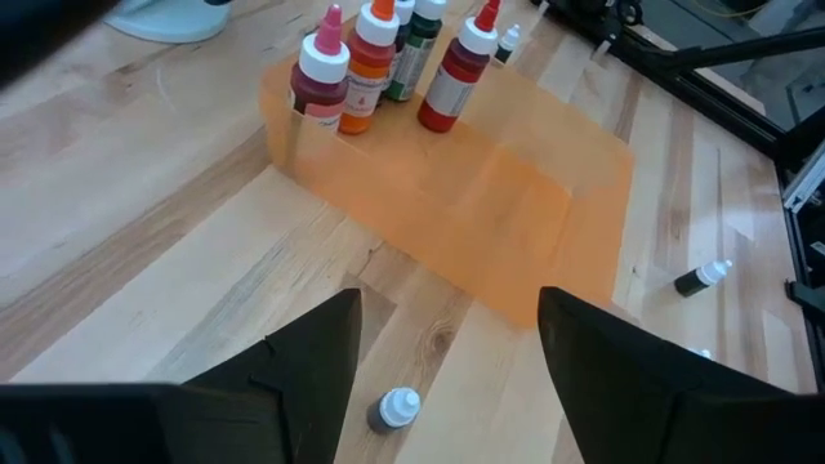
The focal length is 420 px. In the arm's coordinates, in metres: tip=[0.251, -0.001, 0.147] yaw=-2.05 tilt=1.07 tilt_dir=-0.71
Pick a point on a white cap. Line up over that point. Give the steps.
White cap: at (400, 405)
Going straight down, the gripper lands at: (325, 436)
Gap right in the picture ≈ 0.026 m
Gap up in the picture ≈ 0.008 m
Picture right, in the arm's axes = (cos(yaw), sin(yaw)) = (cos(-2.05), sin(-2.05)) = (-0.461, -0.887)
Picture up, in the arm's axes = (-sin(yaw), cos(yaw)) = (0.887, -0.461)
Move = gap right * picture right + gap up * picture up = 0.026 * (-0.461, -0.887) + 0.008 * (0.887, -0.461) = (-0.005, -0.027) m
Target = tip + move = (0.251, -0.001) + (-0.005, -0.027) = (0.246, -0.028) m
Distance to move = sqrt((-0.005)^2 + (-0.027)^2) = 0.027 m
Lined up before the move (within 0.02 m)? 0.027 >= 0.02, so no
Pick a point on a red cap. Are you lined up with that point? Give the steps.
Red cap: at (487, 26)
Going straight down, the gripper lands at: (325, 436)
Gap right in the picture ≈ 0.056 m
Gap up in the picture ≈ 0.257 m
Picture right, in the arm's axes = (cos(yaw), sin(yaw)) = (cos(-2.05), sin(-2.05)) = (-0.461, -0.887)
Picture up, in the arm's axes = (-sin(yaw), cos(yaw)) = (0.887, -0.461)
Move = gap right * picture right + gap up * picture up = 0.056 * (-0.461, -0.887) + 0.257 * (0.887, -0.461) = (0.202, -0.168) m
Target = tip + move = (0.251, -0.001) + (0.202, -0.168) = (0.453, -0.169) m
Distance to move = sqrt(0.202^2 + (-0.168)^2) = 0.263 m
Lined up (within 0.02 m)? 0.263 >= 0.02, so no
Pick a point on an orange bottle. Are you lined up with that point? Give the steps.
Orange bottle: at (370, 43)
Going straight down, the gripper lands at: (325, 436)
Gap right in the picture ≈ -0.023 m, ignoring height (the point only appears right of the landing spot because of the viewpoint)
Gap up in the picture ≈ 0.217 m
Picture right, in the arm's axes = (cos(yaw), sin(yaw)) = (cos(-2.05), sin(-2.05)) = (-0.461, -0.887)
Picture up, in the arm's axes = (-sin(yaw), cos(yaw)) = (0.887, -0.461)
Move = gap right * picture right + gap up * picture up = -0.023 * (-0.461, -0.887) + 0.217 * (0.887, -0.461) = (0.203, -0.080) m
Target = tip + move = (0.251, -0.001) + (0.203, -0.080) = (0.454, -0.081) m
Distance to move = sqrt(0.203^2 + (-0.080)^2) = 0.218 m
Lined up (within 0.02 m)? 0.218 >= 0.02, so no
